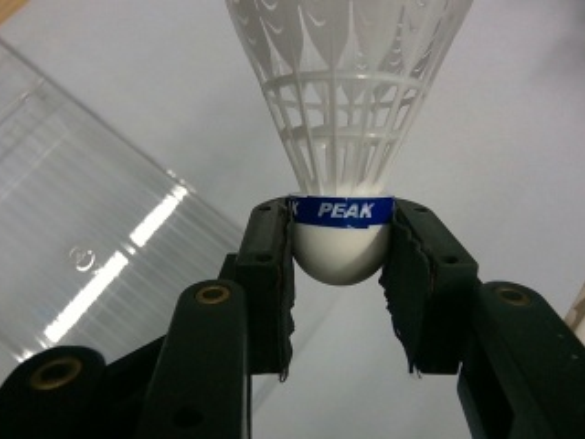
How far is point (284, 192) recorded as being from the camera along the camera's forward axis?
1.012 feet

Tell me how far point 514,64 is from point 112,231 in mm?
367

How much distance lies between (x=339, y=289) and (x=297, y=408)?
0.087 m

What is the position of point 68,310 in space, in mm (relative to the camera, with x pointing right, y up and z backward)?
(-156, -63, -279)

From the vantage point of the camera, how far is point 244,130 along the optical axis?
0.318m

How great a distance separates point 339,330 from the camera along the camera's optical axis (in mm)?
288

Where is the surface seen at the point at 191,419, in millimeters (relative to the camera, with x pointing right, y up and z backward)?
(-13, -25, -49)

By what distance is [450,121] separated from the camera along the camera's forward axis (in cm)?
33.2

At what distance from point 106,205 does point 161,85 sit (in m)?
0.106

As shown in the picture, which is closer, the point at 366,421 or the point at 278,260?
the point at 278,260

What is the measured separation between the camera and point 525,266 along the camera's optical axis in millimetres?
308

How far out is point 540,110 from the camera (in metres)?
0.341

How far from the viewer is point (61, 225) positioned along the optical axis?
11.47 inches

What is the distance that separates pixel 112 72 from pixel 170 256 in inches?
6.26

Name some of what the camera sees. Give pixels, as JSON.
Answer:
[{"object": "shuttlecock", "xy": [340, 240]}]

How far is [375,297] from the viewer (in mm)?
295

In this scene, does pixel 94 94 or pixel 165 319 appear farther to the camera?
pixel 94 94

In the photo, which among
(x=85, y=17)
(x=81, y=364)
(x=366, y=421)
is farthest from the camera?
(x=85, y=17)
